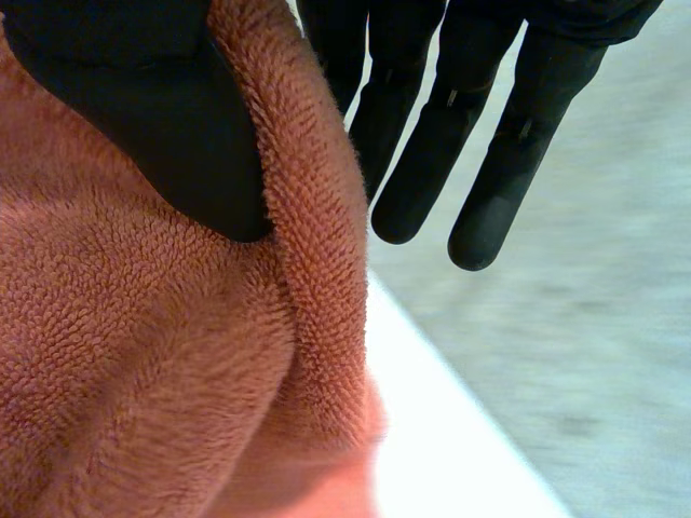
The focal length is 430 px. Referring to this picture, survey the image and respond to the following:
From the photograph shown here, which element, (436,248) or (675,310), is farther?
(436,248)

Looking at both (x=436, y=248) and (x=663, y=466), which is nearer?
(x=663, y=466)

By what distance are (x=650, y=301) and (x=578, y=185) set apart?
0.138 meters

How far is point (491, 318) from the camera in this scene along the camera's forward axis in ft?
1.604

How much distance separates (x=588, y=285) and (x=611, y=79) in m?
0.225

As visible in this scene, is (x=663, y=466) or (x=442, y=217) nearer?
(x=663, y=466)

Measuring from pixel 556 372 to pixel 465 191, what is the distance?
0.229m

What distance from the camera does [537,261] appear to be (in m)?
0.472

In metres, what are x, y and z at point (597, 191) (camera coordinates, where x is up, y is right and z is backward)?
(0.068, 0.273, -0.450)

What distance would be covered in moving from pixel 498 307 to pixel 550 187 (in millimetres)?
146

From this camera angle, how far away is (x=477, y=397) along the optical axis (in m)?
0.484

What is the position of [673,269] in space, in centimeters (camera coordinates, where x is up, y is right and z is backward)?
(-1.3, 32.2, -40.9)

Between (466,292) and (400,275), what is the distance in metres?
0.089

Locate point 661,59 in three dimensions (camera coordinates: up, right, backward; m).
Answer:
(0.202, 0.330, -0.435)

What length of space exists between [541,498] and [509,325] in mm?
173

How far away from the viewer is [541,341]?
0.460 m

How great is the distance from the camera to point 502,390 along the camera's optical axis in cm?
47.4

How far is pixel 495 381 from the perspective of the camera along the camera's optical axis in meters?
0.479

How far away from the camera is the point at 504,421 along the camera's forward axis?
0.468 metres

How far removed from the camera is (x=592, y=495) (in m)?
0.423

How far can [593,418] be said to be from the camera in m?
0.428
